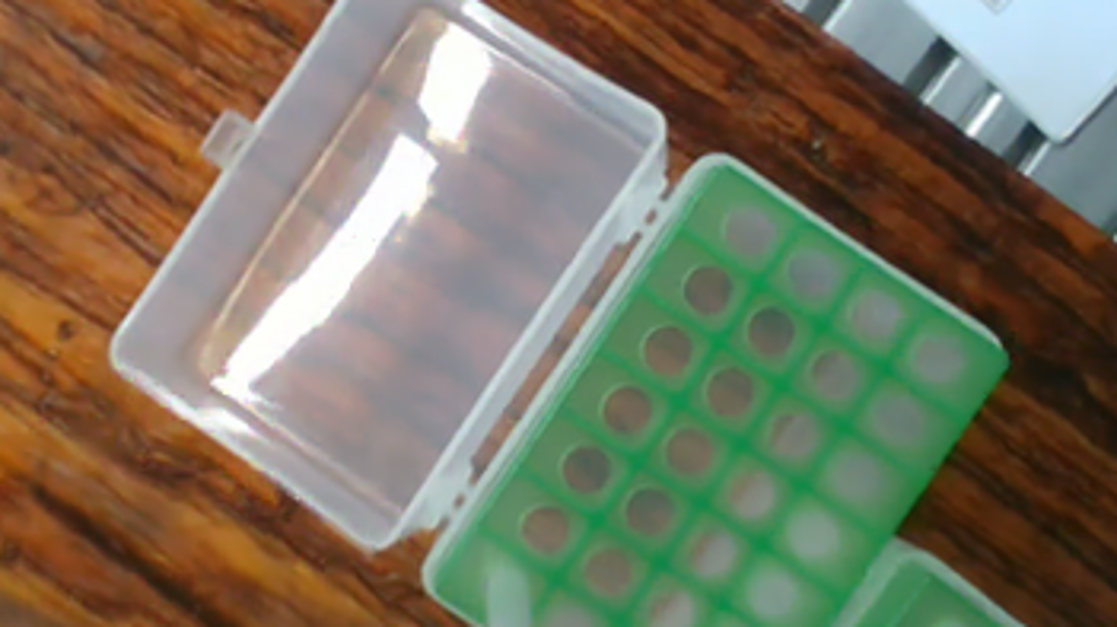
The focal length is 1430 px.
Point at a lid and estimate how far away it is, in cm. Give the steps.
Pixel: (447, 170)
Edge pixels: (242, 453), (524, 33)
Size in the image = √((524 − 242)² + (453 − 33)²) = 506 px
Physical size ≈ 15.5 cm
Depth = focal length × physical size ÷ size in the image = 1430 × 15.5 ÷ 506 = 43.8 cm
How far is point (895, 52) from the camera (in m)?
0.464
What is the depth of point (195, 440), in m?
0.459
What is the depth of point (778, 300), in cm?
33.1
